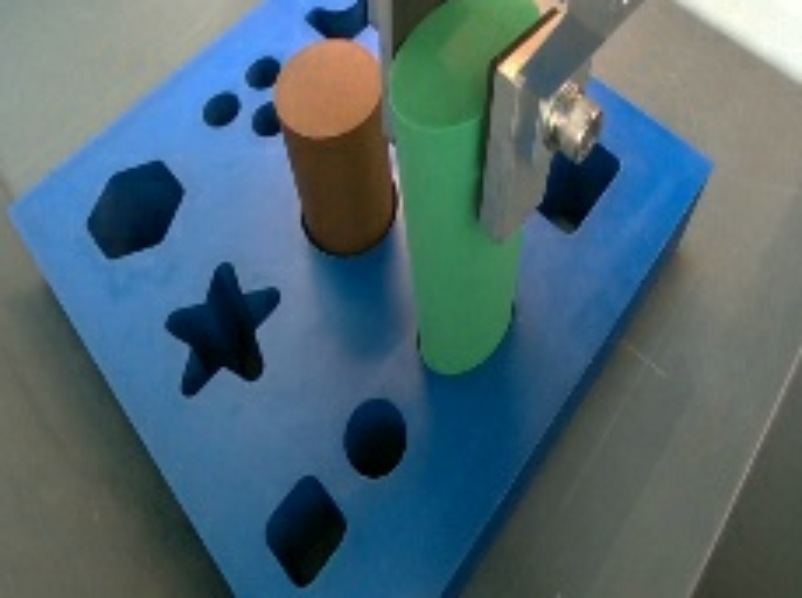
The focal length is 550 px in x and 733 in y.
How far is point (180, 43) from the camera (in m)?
0.373
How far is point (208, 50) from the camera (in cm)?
29.2
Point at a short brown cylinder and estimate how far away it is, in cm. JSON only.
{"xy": [330, 92], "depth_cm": 20.1}
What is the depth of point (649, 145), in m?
0.251
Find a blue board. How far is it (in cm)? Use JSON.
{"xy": [341, 487], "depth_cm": 19.1}
